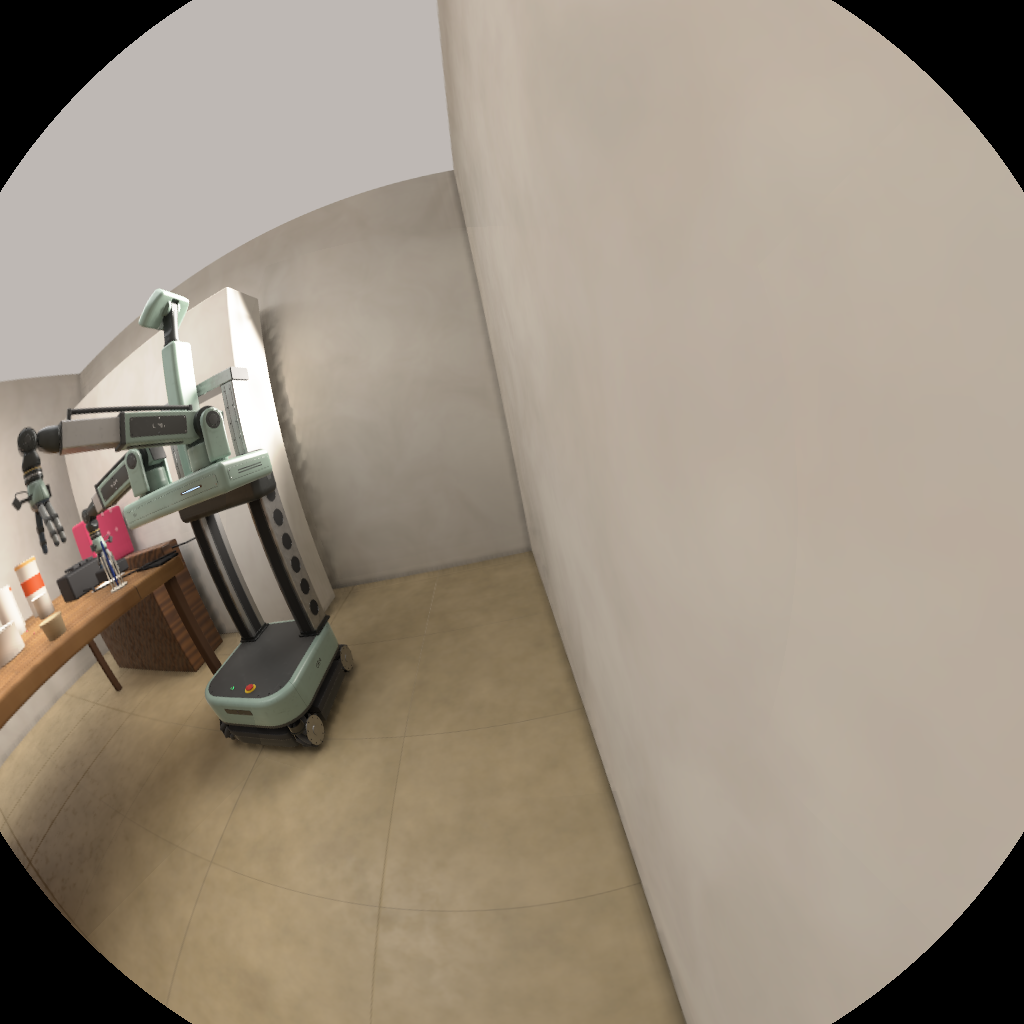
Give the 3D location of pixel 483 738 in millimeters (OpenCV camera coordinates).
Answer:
(-88, 701, 975)

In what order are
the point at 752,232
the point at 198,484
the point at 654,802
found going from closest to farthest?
the point at 752,232 → the point at 654,802 → the point at 198,484

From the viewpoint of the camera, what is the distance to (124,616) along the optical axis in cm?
125.0

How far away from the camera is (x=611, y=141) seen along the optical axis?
0.462 ft

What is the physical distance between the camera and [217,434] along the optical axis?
0.806 m

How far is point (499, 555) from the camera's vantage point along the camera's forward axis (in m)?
2.254

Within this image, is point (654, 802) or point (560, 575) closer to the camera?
point (654, 802)

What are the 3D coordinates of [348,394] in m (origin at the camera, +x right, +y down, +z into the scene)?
(-0.948, -0.681, 1.890)

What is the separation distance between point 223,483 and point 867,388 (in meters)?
1.149

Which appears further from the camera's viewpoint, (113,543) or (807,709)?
(113,543)

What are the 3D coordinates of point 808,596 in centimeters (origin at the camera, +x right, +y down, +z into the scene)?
(12.3, 3.5, 11.3)

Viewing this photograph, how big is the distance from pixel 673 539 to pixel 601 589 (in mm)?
288

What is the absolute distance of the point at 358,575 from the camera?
7.284ft

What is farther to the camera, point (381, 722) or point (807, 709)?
point (381, 722)

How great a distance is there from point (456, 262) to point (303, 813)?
2.556 meters

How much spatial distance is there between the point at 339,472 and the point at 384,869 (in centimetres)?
198.6

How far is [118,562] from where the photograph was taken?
0.835 metres

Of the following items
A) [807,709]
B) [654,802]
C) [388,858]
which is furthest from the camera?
[388,858]

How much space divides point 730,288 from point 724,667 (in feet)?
0.698

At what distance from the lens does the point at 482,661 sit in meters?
1.345

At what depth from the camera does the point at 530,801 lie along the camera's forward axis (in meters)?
0.735

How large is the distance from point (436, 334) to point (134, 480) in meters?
1.642

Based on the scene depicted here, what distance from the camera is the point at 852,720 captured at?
8.0 cm
